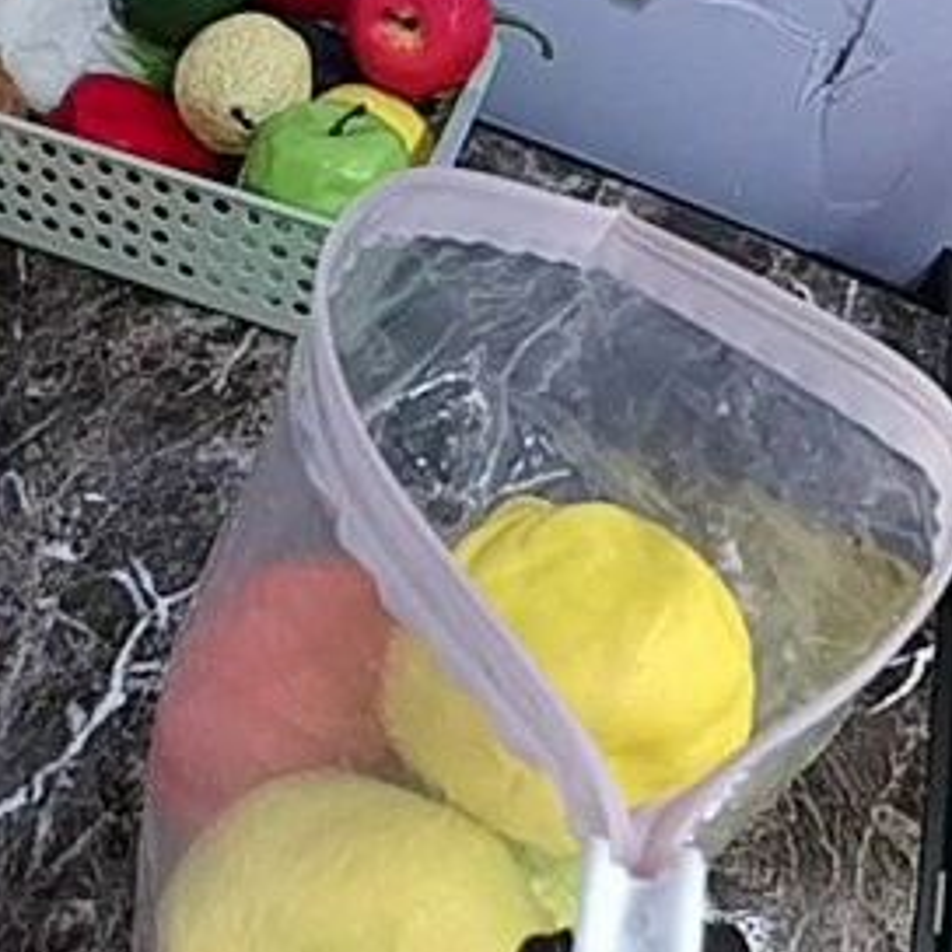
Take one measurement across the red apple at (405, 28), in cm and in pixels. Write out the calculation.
Actual size ~ 7.3 cm
Endpoints: (348, 28), (491, 28)
Size in pixels = 491 - 348 = 143 px
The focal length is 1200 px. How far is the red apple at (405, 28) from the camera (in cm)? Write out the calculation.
Depth = focal length * actual size / size in pixels = 1200 * 7.3 / 143 = 61.3 cm
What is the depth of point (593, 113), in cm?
81.0
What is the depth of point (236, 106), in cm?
53.3
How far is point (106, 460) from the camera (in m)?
0.485
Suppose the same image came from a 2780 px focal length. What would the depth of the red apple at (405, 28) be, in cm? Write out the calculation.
Depth = focal length * actual size / size in pixels = 2780 * 7.3 / 143 = 141.9 cm
